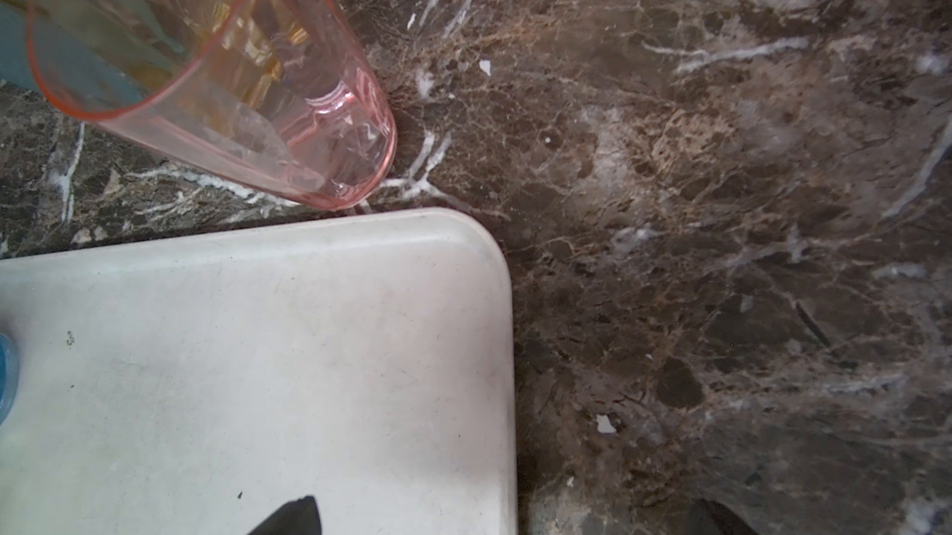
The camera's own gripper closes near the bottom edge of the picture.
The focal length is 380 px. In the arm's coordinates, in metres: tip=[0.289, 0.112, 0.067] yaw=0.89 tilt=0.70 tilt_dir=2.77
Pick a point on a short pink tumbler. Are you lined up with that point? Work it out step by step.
Short pink tumbler: pixel (226, 58)
Where the gripper would land if it went straight down: (536, 471)
Offset right in the image ≈ -0.064 m
Offset up in the image ≈ 0.106 m
Image right, in the arm's axes = (cos(yaw), sin(yaw)) = (cos(0.89), sin(0.89)) = (0.629, 0.777)
Image up, in the arm's axes = (-sin(yaw), cos(yaw)) = (-0.777, 0.629)
Move = offset right · image right + offset up · image up = -0.064 · (0.629, 0.777) + 0.106 · (-0.777, 0.629) = (-0.123, 0.017) m
New position = tip + move = (0.289, 0.112) + (-0.123, 0.017) = (0.166, 0.129) m
Length of the move = √((-0.123)² + 0.017²) = 0.124 m
Lined up (within 0.02 m)? 0.124 ≥ 0.02, so no
